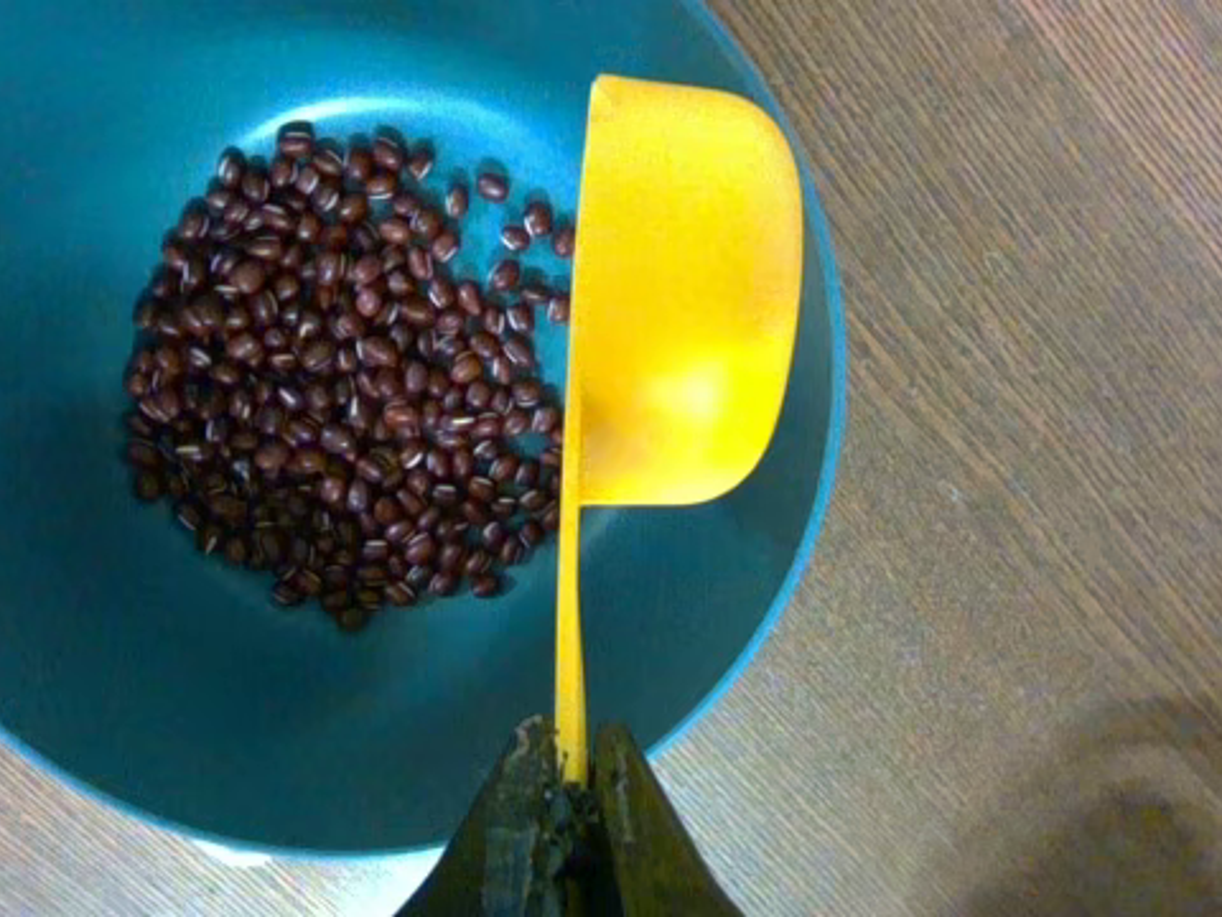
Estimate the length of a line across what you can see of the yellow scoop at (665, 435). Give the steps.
True size ~ 2.7 cm
Opposite edges: (566, 427), (766, 444)
Size in pixels = sqrt((766 - 566)**2 + (444 - 427)**2) = 201 px
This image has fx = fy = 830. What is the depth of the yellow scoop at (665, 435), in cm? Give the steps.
Distance = focal length * true size / size in pixels = 830 * 2.7 / 201 = 11.1 cm
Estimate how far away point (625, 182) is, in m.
0.104
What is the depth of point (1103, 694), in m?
0.269
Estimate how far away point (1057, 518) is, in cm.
25.8
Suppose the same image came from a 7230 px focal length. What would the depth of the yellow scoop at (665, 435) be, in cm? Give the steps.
Distance = focal length * true size / size in pixels = 7230 * 2.7 / 201 = 97.1 cm
